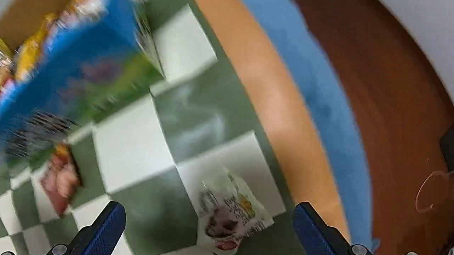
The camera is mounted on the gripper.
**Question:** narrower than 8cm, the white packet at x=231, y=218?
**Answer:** Yep

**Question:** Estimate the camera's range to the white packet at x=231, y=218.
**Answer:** Roughly 178mm

